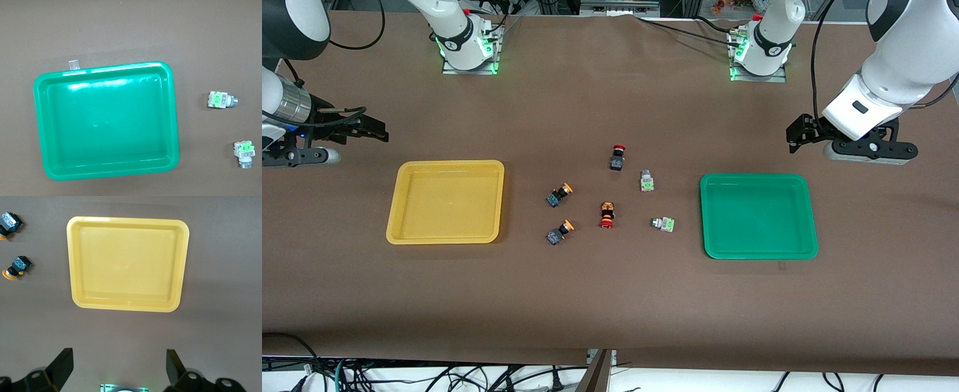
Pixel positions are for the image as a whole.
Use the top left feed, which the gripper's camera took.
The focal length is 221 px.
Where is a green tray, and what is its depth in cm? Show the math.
Location: (105, 120)
Edges: (38, 128), (176, 115)
Span in the image = sqrt((176 - 38)**2 + (128 - 115)**2) = 139 px
Real span ~ 33.3 cm
Distance from the camera = focal length * real span / span in the image = 221 * 33.3 / 139 = 52.9 cm
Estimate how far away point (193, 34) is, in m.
0.525
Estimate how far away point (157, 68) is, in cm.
52.2
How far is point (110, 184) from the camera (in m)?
0.577
